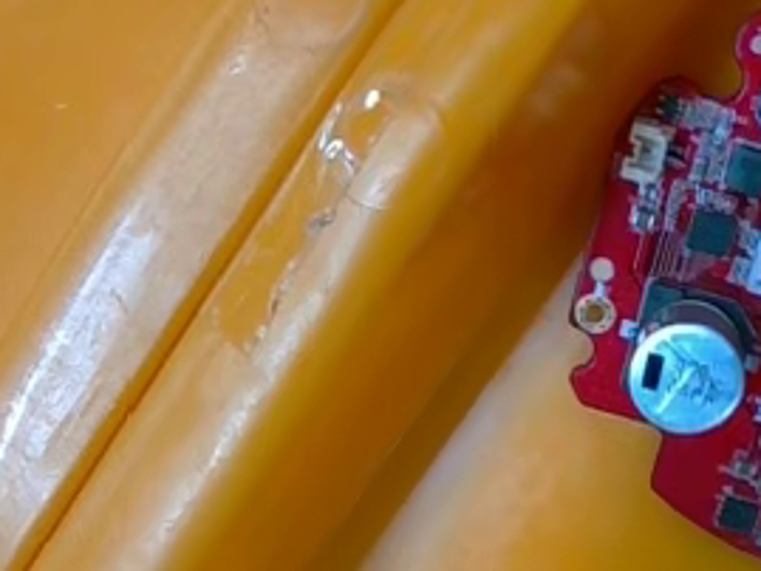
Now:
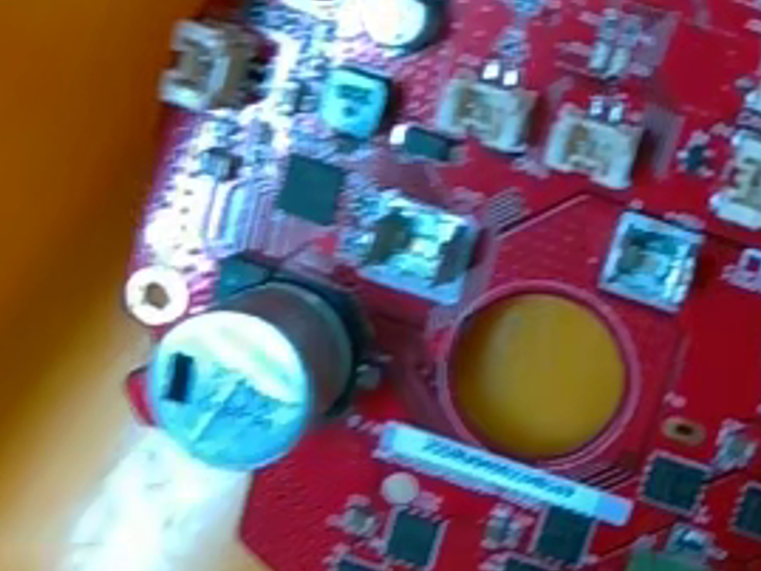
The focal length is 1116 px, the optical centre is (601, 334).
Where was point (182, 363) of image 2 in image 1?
[654, 360]
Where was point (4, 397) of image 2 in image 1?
[475, 392]
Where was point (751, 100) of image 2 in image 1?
out of view
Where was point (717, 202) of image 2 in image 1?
out of view
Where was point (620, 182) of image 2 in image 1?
out of view
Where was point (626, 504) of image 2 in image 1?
out of view
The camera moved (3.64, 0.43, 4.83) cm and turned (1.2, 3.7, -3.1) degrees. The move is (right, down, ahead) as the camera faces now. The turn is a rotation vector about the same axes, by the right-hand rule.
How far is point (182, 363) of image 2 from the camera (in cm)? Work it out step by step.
In image 1: (654, 360)
Lens distortion: small
Without the rotation = (654, 360) rotated by (-1.2, -3.7, 3.1) degrees = (580, 384)
Parallax in x = 580 - 182 = 398 px
Pixels from centre = 580 - 601 = -21 px
Depth = (focal length * move right - pixels from centre * move ahead) / parallax = (1116 * 3.64 - (-21) * 4.83) / 398 = (4062.24 - (-101.43)) / 398 = 4163.67 / 398 = 10.5 cm
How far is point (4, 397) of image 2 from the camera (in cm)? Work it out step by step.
In image 1: (475, 392)
Lens distortion: small
Without the rotation = (475, 392) rotated by (-1.2, -3.7, 3.1) degrees = (398, 407)
Parallax in x = 398 - 4 = 394 px
Pixels from centre = 398 - 601 = -203 px
Depth = (focal length * move right - pixels from centre * move ahead) / parallax = (1116 * 3.64 - (-203) * 4.83) / 394 = (4062.24 - (-980.49)) / 394 = 5042.73 / 394 = 12.8 cm
